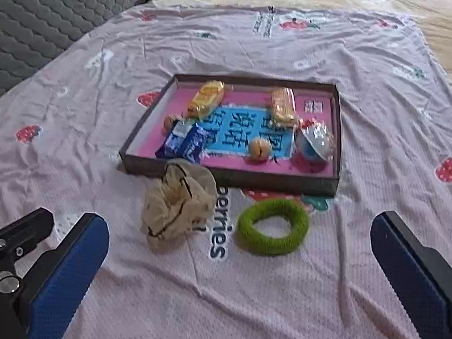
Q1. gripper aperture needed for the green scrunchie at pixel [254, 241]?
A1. 0.076 meters wide.

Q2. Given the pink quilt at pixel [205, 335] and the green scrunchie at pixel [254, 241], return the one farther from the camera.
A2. The green scrunchie.

